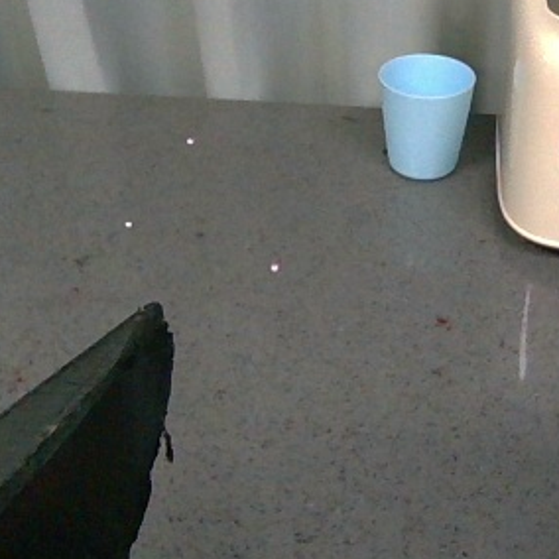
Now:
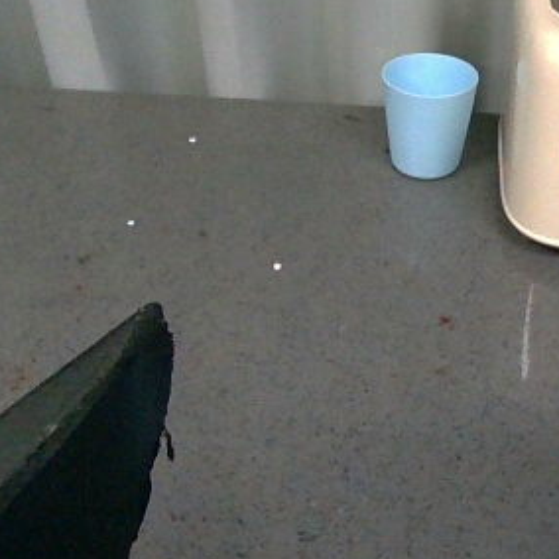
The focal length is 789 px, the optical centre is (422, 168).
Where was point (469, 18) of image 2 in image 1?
[466, 19]
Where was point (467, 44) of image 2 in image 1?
[464, 45]
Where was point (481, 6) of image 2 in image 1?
[478, 7]
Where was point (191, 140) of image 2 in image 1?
[189, 142]
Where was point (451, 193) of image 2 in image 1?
[449, 194]
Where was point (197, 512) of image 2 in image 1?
[194, 513]
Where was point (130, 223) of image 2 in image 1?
[128, 224]
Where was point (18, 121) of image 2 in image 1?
[16, 122]
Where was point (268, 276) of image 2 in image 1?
[265, 277]
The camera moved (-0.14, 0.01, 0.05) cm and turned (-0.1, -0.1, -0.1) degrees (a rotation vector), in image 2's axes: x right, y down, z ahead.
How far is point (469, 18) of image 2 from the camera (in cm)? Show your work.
Match in image 1: (466, 19)
Lens distortion: small
With the camera's turn undone = (466, 19) rotated by (0.1, 0.1, 0.1) degrees = (468, 18)
Parallax in x = 468 - 469 = -1 px, too small to triangulate
Depth by eye ≈ 69.0 cm
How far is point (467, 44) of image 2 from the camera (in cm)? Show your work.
Match in image 1: (464, 45)
Lens distortion: small
With the camera's turn undone = (464, 45) rotated by (0.1, 0.1, 0.1) degrees = (466, 44)
Parallax in x = 466 - 467 = -1 px, too small to triangulate
Depth by eye ≈ 70.3 cm
